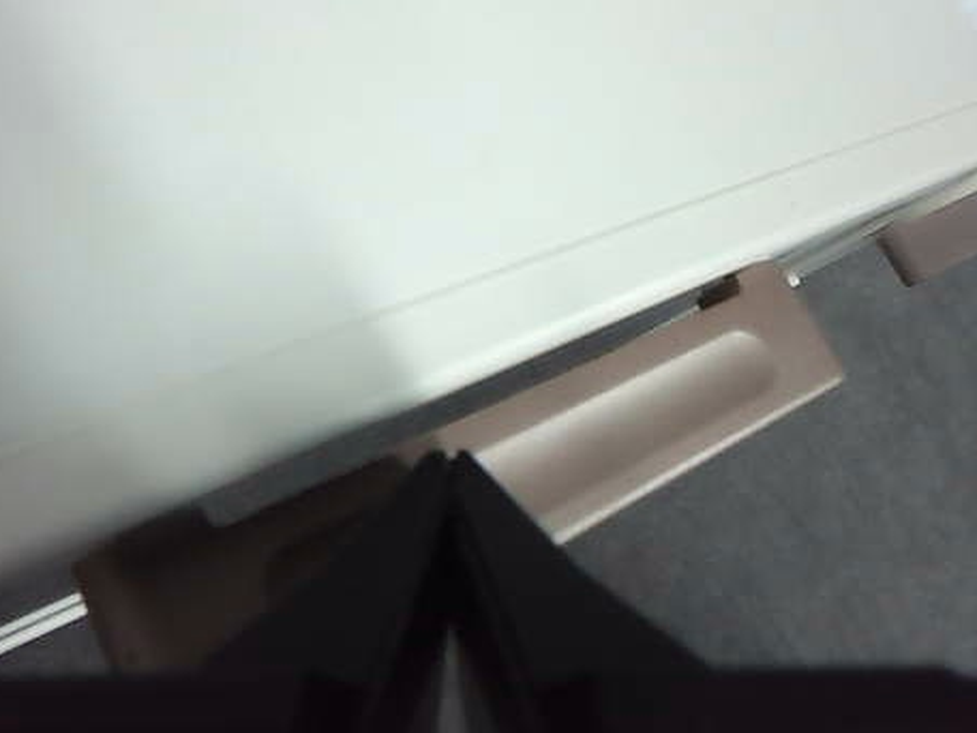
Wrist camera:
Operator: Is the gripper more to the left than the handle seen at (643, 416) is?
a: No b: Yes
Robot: b
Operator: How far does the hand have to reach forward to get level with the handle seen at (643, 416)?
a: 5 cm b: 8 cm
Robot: a
